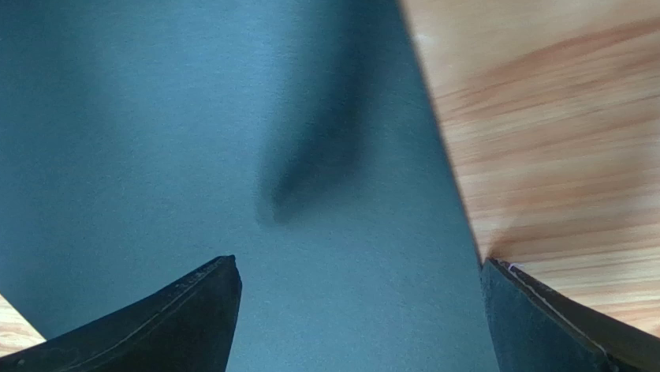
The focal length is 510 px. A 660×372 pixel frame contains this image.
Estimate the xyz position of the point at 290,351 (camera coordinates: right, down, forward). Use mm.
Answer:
(-15, 65, 200)

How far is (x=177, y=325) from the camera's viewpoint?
103 millimetres

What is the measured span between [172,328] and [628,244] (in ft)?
0.37

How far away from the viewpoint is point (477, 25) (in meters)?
0.11

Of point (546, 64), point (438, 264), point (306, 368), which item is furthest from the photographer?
point (306, 368)

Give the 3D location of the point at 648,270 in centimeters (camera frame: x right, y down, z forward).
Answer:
(8.5, 2.3, 12.9)

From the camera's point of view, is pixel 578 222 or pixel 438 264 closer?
pixel 578 222

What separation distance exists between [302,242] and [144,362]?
0.260 feet

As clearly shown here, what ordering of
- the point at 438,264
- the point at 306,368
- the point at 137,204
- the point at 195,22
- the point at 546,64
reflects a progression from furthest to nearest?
1. the point at 306,368
2. the point at 137,204
3. the point at 438,264
4. the point at 195,22
5. the point at 546,64

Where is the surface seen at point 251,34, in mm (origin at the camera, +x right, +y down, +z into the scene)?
(-19, -37, 127)

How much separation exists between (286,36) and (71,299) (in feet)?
0.55

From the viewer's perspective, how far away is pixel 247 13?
0.409ft

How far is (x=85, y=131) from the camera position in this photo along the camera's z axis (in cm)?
16.4

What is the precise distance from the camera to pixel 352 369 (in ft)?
0.64

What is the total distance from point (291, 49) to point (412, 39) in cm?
3.0

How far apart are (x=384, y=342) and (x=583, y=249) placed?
0.258 ft

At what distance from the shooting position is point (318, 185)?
0.15 m

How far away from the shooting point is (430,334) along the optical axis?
0.17 metres

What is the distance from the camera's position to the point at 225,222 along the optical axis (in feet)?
0.55

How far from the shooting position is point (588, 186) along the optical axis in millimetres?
121

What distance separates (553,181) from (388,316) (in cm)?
7.5

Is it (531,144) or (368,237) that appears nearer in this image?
(531,144)

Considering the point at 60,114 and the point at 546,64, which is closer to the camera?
the point at 546,64
